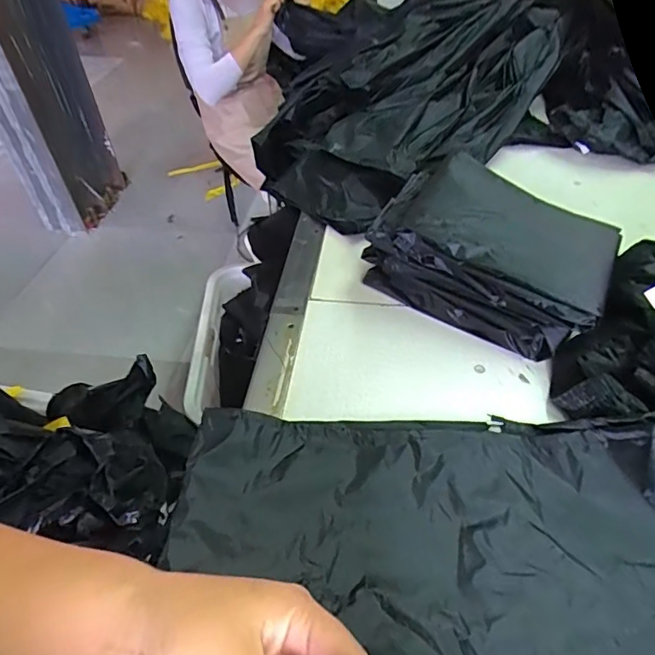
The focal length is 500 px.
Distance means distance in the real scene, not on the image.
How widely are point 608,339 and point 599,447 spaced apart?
0.167 meters

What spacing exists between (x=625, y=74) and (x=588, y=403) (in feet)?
3.125

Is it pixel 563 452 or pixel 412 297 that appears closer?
pixel 563 452

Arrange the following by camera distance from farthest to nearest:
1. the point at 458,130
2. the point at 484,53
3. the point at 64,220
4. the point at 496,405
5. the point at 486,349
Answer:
1. the point at 64,220
2. the point at 484,53
3. the point at 458,130
4. the point at 486,349
5. the point at 496,405

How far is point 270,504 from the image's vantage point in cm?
49.7

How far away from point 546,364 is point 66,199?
1.930m

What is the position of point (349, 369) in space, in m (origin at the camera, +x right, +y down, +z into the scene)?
(0.028, 0.055, 0.644)

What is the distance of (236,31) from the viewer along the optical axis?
6.080ft

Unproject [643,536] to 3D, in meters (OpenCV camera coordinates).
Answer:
(0.304, 0.201, 0.476)

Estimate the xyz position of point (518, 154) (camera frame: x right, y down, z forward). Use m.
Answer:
(0.404, -0.366, 1.050)

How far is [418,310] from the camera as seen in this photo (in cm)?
72.2

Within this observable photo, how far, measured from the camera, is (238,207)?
255.1cm

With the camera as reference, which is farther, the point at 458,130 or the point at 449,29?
the point at 449,29

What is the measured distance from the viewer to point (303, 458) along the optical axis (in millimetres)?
547

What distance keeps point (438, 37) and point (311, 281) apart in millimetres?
845

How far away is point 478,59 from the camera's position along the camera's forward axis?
1.158 meters

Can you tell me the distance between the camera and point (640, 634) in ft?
1.356

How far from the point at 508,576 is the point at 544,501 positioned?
0.090 m

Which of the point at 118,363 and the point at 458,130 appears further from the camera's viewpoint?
the point at 118,363

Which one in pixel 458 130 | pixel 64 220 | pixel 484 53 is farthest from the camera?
pixel 64 220

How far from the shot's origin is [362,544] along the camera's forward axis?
0.486 metres

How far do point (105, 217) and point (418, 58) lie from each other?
1.702 m

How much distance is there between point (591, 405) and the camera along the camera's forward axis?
0.556m
